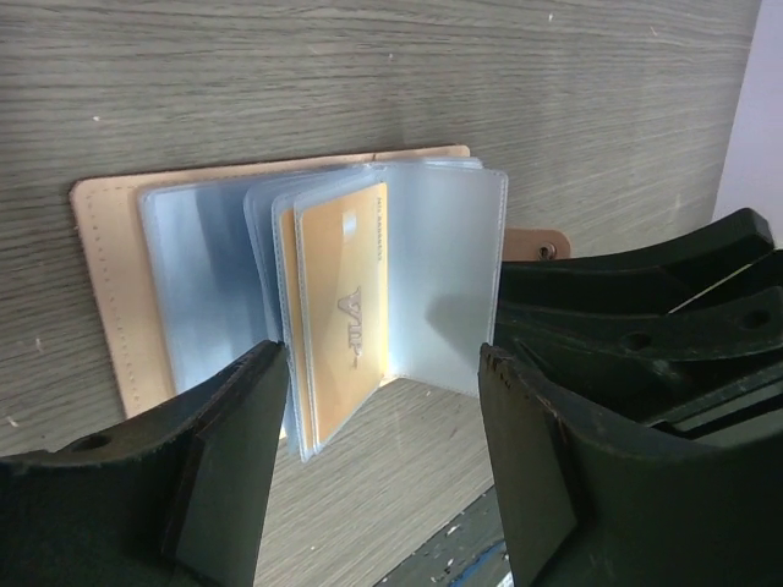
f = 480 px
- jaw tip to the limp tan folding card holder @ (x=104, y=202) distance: 8.9 cm
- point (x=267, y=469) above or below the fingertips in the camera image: below
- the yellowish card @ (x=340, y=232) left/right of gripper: left
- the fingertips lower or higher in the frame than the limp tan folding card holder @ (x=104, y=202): lower
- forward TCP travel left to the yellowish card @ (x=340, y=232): 3.6 cm
